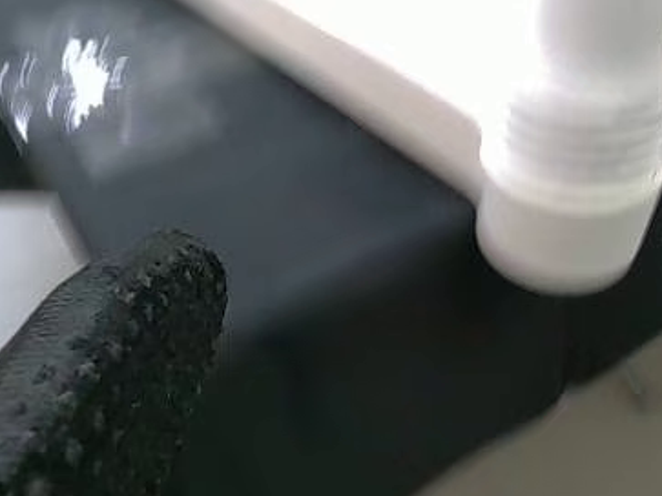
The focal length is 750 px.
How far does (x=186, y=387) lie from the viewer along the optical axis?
0.293 feet

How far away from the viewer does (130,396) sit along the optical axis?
75mm

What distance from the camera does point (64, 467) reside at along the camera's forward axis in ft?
0.21

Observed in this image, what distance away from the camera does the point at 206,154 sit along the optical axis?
0.30 metres

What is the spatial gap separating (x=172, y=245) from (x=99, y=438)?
0.03m

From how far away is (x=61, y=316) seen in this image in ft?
0.25

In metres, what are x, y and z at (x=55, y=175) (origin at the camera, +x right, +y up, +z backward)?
(-0.108, 0.029, -0.304)

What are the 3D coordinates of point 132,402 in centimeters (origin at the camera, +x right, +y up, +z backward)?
(-1.9, -1.5, -7.6)

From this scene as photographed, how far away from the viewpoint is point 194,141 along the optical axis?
310 mm

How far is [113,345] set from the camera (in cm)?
7.3

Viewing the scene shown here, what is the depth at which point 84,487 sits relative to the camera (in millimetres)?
68

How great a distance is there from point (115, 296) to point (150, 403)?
0.01m

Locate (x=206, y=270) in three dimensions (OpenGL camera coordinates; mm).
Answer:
(-16, -3, -98)

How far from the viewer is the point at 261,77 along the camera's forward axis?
34.0cm
